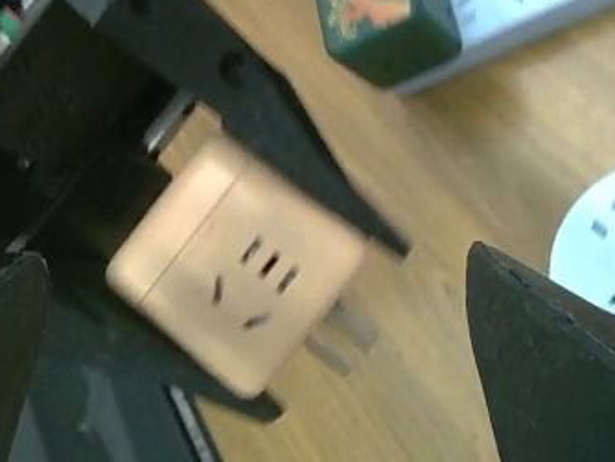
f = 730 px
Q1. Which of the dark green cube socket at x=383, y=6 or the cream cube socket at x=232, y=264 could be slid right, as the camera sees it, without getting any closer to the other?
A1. The dark green cube socket.

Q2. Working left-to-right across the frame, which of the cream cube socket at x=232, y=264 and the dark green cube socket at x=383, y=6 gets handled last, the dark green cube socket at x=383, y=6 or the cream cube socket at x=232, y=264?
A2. The dark green cube socket.

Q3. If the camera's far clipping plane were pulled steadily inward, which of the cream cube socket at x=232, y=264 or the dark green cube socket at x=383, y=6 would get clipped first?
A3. The dark green cube socket.

